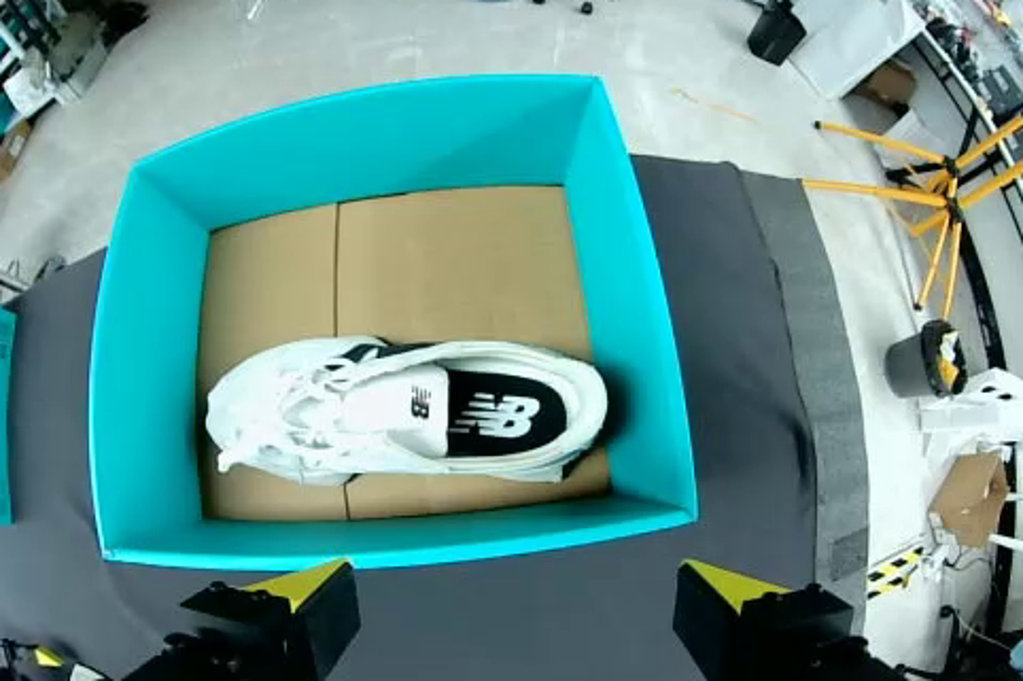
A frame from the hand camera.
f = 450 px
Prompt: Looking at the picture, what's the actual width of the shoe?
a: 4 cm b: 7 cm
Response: b

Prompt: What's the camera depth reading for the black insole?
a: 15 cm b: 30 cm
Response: b

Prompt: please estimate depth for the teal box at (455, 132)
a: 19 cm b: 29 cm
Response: b

